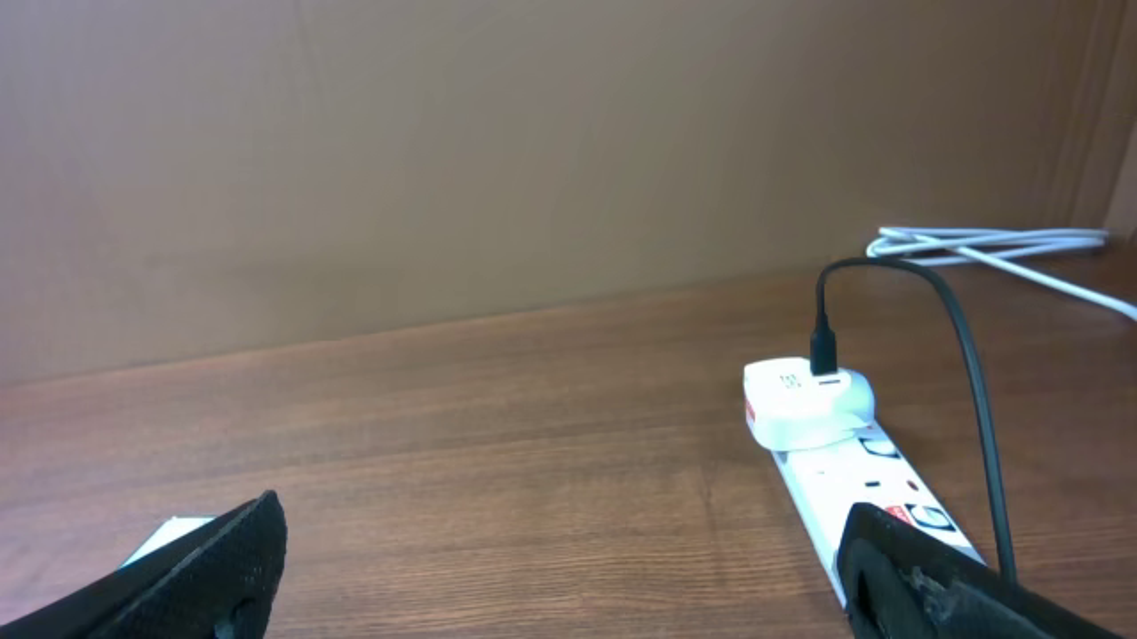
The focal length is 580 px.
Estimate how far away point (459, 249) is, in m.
0.610
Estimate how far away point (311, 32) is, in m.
0.520
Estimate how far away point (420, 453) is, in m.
0.429
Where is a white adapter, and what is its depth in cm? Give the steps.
Location: (811, 414)
Edge pixels: (793, 500), (894, 447)
Apparent size = sqrt((894 - 793)**2 + (500 - 447)**2) = 114 px
Real size ~ 6.7 cm
Distance from the camera = focal length * real size / apparent size = 580 * 6.7 / 114 = 34.1 cm
